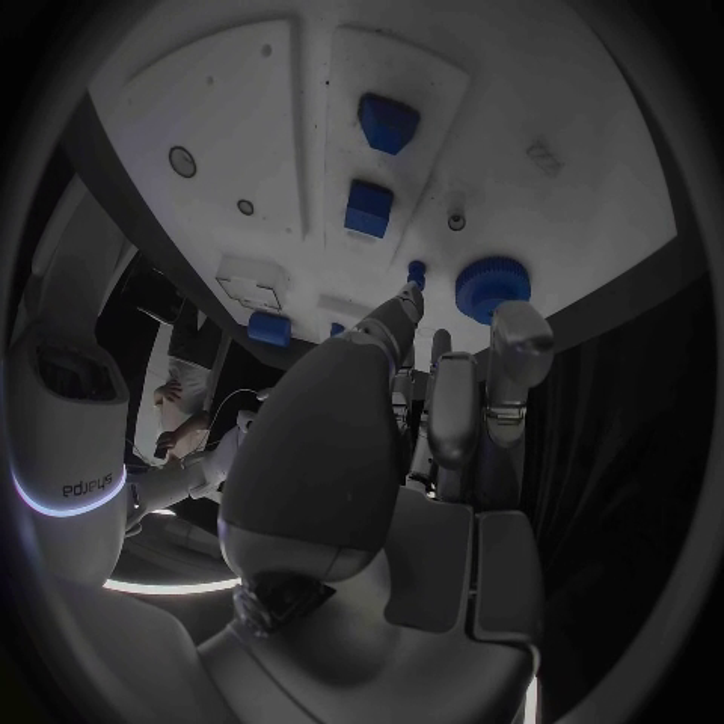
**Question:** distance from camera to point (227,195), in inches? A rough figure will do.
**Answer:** 4 inches

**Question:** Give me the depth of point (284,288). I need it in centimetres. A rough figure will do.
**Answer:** 20 centimetres

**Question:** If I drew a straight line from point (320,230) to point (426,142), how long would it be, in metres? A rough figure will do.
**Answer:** 0.09 metres

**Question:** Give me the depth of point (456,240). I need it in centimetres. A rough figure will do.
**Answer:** 12 centimetres

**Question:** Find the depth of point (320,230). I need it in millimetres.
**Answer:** 133 millimetres

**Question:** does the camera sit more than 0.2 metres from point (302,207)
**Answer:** Nope

